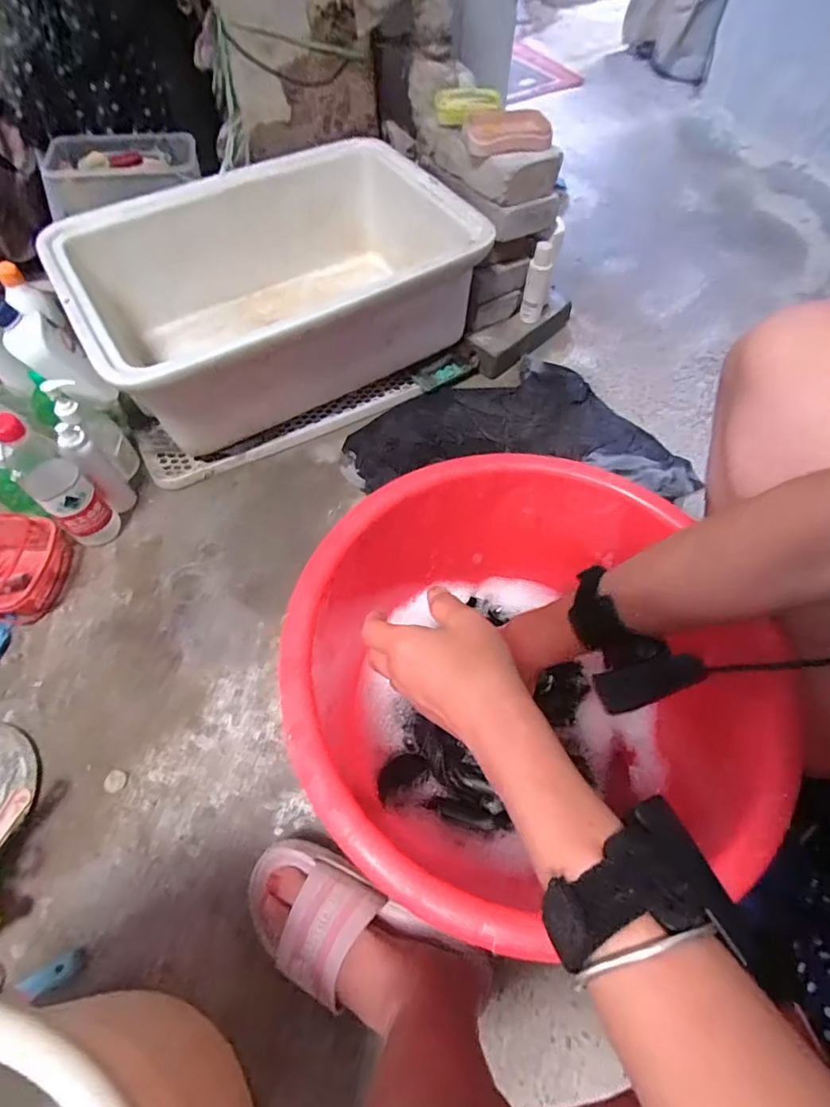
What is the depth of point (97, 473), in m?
0.68
